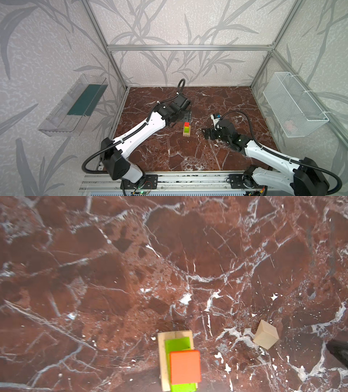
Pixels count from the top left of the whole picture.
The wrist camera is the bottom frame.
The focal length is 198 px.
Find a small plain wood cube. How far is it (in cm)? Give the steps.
Location: (265, 338)
Opposite edges: (256, 330), (277, 341)
Apparent span = √((277 − 256)² + (341 − 330)²) = 24 px
Actual span ≈ 3.6 cm
Depth = focal length × actual span / apparent span = 198 × 3.6 / 24 = 29.7 cm
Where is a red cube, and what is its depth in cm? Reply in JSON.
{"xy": [185, 367], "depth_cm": 20.2}
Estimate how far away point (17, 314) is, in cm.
28.2
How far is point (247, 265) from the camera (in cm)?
34.7
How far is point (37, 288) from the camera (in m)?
0.291
